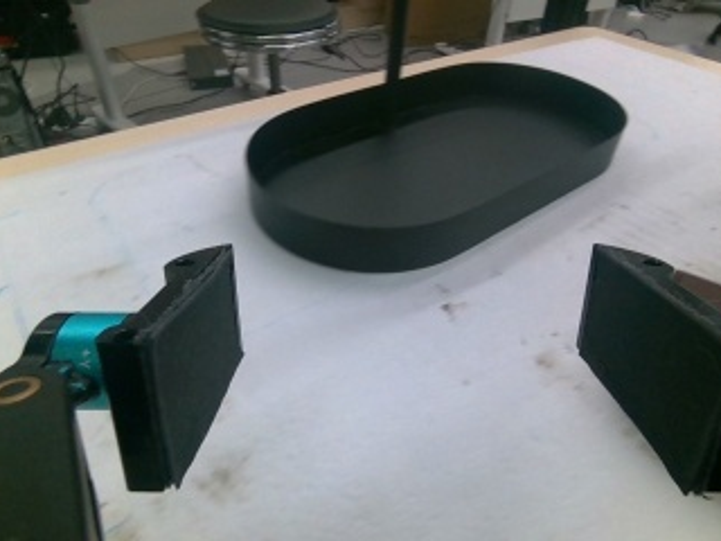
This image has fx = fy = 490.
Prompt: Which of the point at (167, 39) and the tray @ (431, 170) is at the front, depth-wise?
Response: the tray @ (431, 170)

